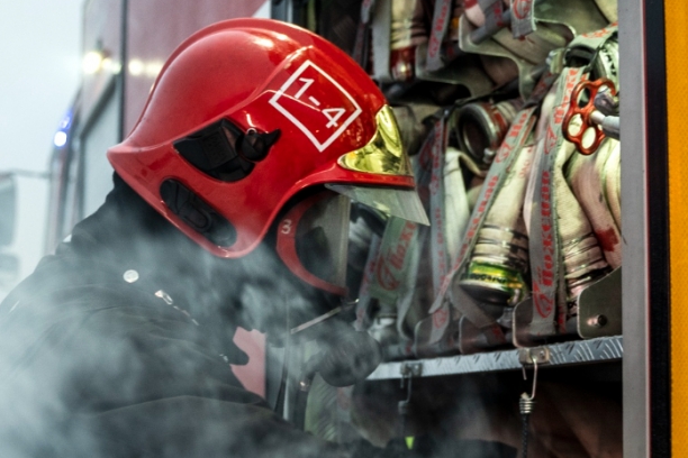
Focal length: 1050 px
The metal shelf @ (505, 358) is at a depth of 4 feet.
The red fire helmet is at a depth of 4 feet.
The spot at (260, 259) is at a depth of 4 feet.
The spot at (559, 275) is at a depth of 4 feet.
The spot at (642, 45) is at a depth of 3 feet.
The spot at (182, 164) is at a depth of 4 feet.
